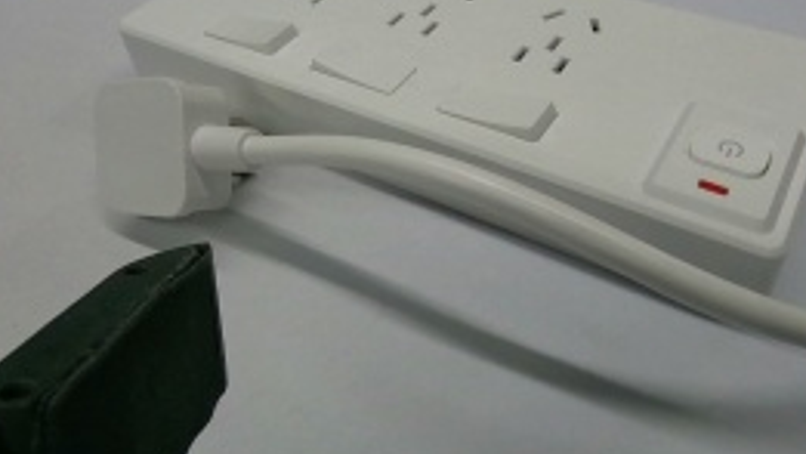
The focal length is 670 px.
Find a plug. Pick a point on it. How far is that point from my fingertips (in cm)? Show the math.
Where the fingertips would meet: at (515, 264), depth: about 11.2 cm
Plug: at (152, 109), depth: about 17.0 cm
Ahead = object depth - fingertip depth = 17.0 - 11.2 = 5.8 cm
Right of the fingertips: about -8.7 cm
Down from the fingertips: about -3.6 cm
Total distance = sqrt(ahead^2 + right^2 + down^2) = sqrt(5.8^2 + (-8.7)^2 + (-3.6)^2) = 11.1 cm
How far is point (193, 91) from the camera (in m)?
0.17
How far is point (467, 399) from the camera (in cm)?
14.9
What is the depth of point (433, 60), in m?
0.19
